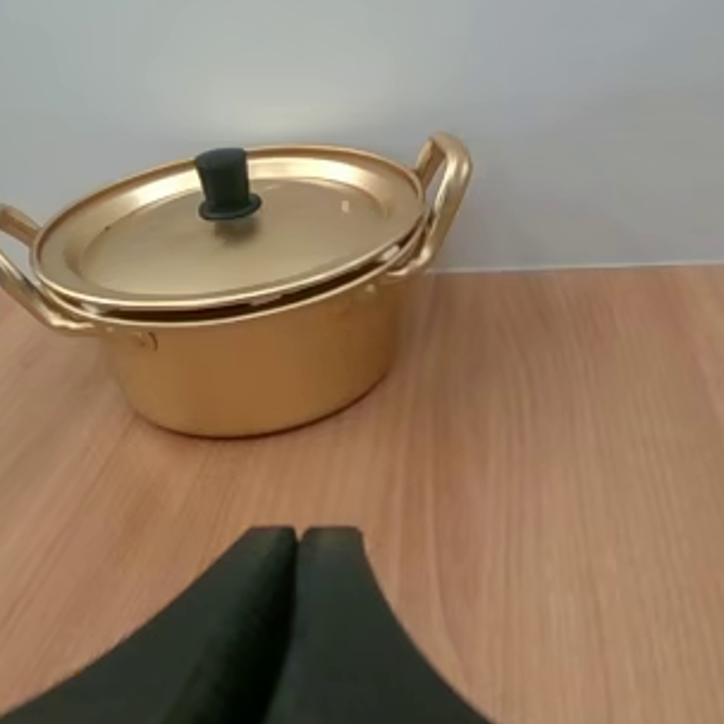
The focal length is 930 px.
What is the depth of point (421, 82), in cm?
45.5
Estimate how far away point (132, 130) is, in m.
0.484
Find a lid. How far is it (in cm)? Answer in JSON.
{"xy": [230, 225], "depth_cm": 39.5}
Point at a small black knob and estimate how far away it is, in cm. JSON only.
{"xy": [221, 166], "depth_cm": 38.8}
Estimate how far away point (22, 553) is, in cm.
34.0
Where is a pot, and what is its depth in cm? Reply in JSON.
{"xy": [235, 295], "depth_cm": 34.0}
